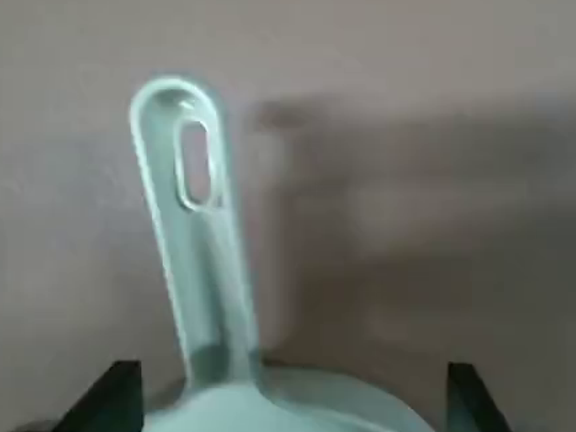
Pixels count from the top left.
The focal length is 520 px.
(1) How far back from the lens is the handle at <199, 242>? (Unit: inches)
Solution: I'd say 8 in.
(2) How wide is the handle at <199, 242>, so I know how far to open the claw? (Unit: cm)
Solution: Probably around 3 cm.
